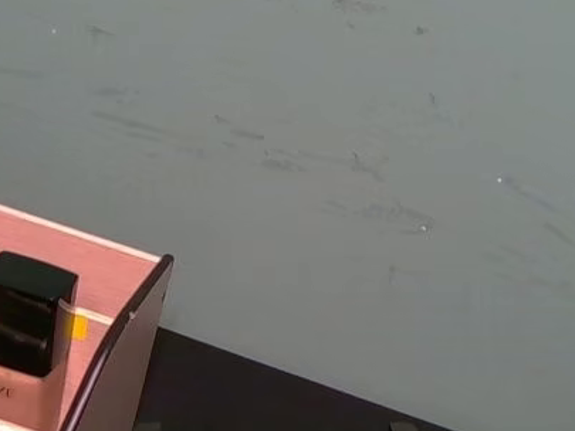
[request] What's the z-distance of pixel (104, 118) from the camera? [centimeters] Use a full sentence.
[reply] Along the camera's viewing axis, pixel (104, 118) is 43.9 cm out.
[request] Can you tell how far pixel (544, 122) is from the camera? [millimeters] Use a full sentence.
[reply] The camera is separated from pixel (544, 122) by 399 mm.
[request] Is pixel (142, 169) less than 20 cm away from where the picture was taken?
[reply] no
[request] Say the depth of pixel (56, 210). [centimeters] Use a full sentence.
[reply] Measured from the camera, pixel (56, 210) is 47.0 cm away.
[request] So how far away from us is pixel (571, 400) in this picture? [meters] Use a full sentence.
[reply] Looking through the camera, pixel (571, 400) is about 0.460 m away.
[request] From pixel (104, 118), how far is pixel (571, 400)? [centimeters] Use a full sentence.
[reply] The direct distance between pixel (104, 118) and pixel (571, 400) works out to 44.1 cm.
